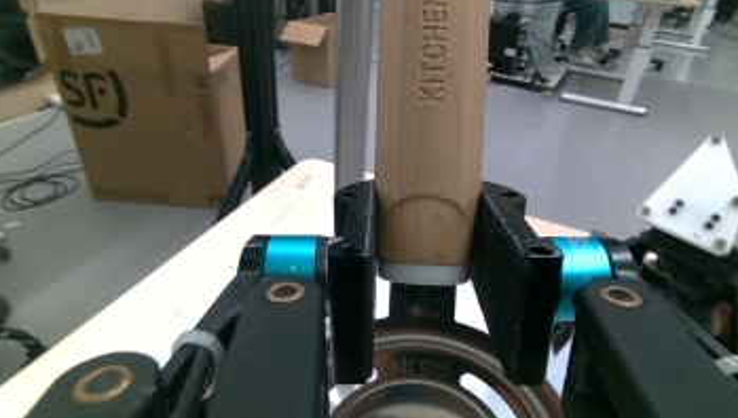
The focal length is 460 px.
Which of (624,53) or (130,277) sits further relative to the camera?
(624,53)

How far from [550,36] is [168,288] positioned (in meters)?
3.37

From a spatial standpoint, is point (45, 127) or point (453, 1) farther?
point (45, 127)

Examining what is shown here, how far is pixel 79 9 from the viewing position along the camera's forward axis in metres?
2.42

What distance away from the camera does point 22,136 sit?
2148 mm

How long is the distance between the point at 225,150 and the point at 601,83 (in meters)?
2.94

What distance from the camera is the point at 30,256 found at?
4.750 feet

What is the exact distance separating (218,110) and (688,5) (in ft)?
8.20

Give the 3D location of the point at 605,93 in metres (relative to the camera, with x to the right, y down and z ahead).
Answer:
(1.656, -0.805, 3.128)

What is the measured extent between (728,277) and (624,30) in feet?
16.20

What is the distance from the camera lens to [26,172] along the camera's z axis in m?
1.87

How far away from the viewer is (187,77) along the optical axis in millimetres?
1438

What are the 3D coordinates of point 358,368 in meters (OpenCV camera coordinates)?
(-0.002, 0.027, 0.080)

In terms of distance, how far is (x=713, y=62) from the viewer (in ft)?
13.68

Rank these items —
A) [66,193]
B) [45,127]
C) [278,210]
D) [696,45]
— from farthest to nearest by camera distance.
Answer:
[696,45], [45,127], [66,193], [278,210]

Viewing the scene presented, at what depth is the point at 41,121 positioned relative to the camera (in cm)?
229.0

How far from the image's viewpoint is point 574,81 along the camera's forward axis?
3.35 m
